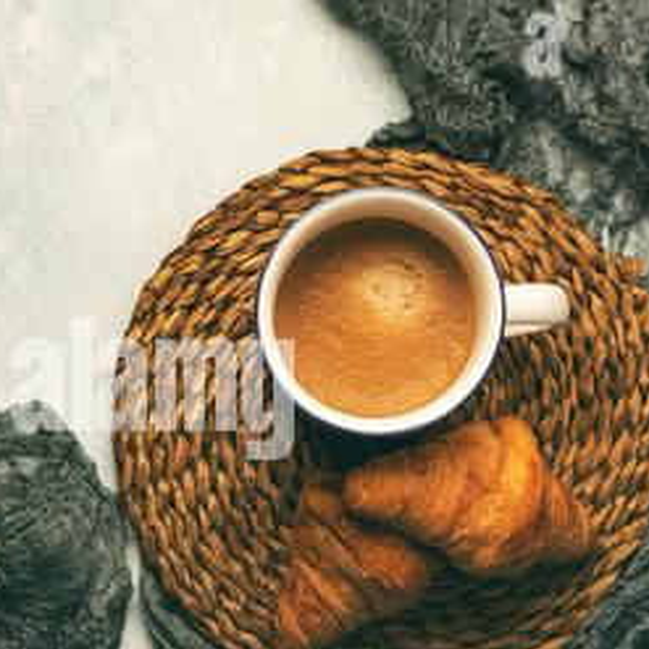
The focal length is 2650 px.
Q1. Is the round woven placemat less than 56 cm from the camera?
A1. no

Q2. Find the real distance, not the image one, between pixel (x=208, y=250) and the white coffee cup at (x=469, y=253).
A2. 11.7 cm

Q3. Taking depth into account, what's the distance between pixel (x=437, y=500) and the round woven placemat at (x=529, y=382)?
A3. 7.5 cm

Q4. At what distance from the camera does the espresso with crema appear?
A4. 103.0 cm

Q5. From the camera, how far is pixel (x=169, y=445)?
A5. 107.7 cm

Q6. What distance is there between the espresso with crema at (x=377, y=319) and the baked croissant at (x=476, y=500)?
A6. 8.1 cm

